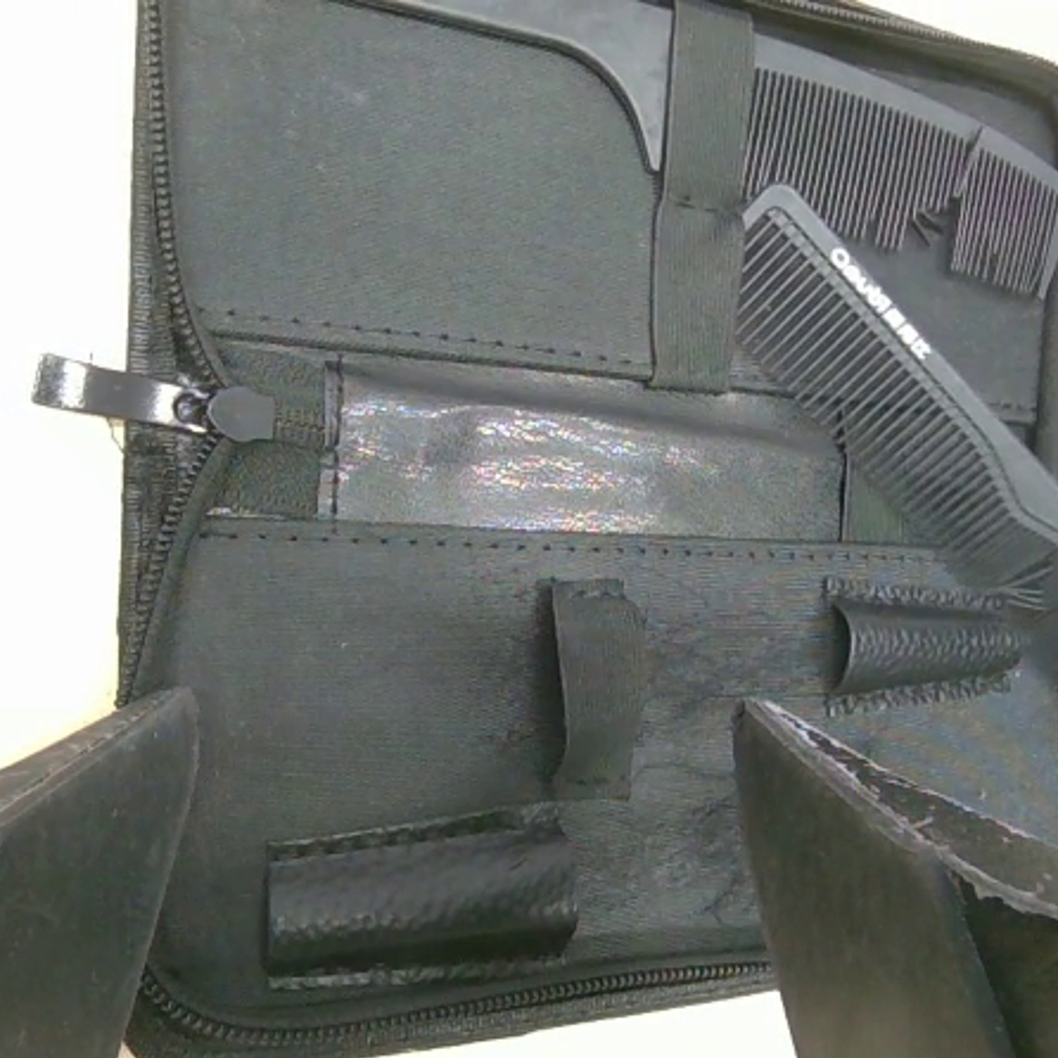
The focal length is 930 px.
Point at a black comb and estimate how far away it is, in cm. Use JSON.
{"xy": [878, 155], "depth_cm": 20.7}
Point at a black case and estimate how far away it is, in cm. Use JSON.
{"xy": [473, 610], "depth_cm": 17.0}
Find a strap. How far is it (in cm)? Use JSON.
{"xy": [698, 226], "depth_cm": 19.2}
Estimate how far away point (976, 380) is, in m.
0.223
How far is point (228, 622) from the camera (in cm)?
15.5
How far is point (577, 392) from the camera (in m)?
0.181
